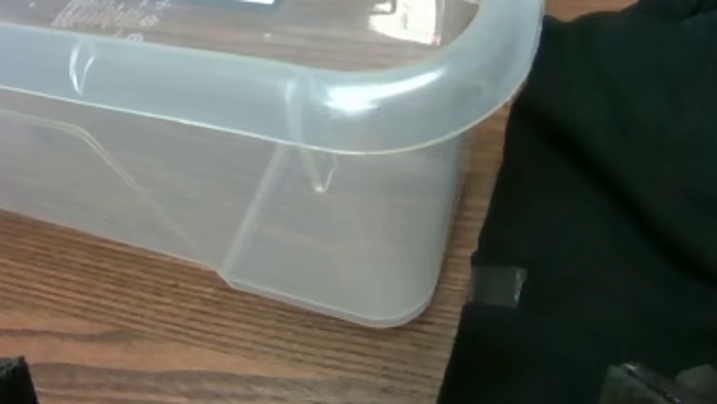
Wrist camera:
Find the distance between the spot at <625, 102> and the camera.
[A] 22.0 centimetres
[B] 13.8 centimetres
A
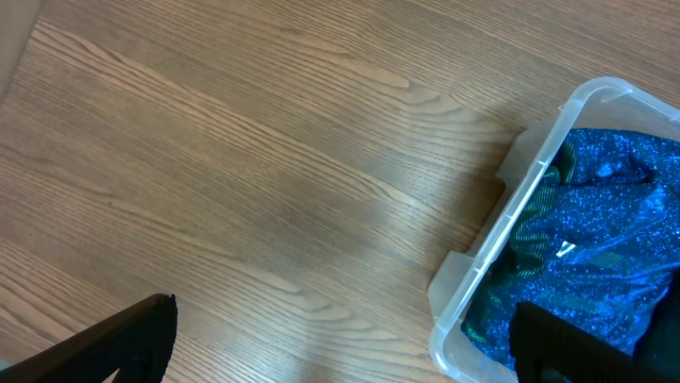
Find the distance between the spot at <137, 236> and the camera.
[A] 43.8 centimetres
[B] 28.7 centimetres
A
